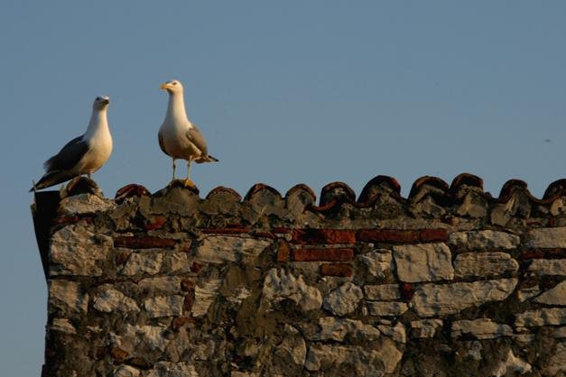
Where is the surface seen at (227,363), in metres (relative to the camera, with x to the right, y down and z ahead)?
(-0.36, 1.12, 15.48)

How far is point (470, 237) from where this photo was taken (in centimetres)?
1590

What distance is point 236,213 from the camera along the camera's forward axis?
1604 cm

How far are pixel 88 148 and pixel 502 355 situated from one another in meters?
3.93

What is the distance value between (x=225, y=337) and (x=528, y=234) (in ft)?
6.93

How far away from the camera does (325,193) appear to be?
16192 millimetres

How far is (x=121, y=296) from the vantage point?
51.5 ft

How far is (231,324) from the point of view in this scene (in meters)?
15.6

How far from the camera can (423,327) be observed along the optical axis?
15.6 metres

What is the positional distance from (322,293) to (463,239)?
101 cm

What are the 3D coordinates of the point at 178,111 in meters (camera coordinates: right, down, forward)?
(-0.89, -0.66, 20.56)

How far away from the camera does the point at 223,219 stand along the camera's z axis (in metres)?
16.0

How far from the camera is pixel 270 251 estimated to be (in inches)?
626

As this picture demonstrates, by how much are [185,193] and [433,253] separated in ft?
5.58

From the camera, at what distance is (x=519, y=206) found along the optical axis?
1602 cm

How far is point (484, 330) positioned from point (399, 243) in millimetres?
826

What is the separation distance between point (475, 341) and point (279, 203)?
162cm

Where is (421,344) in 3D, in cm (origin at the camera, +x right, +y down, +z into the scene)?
(89, 100, 1554)
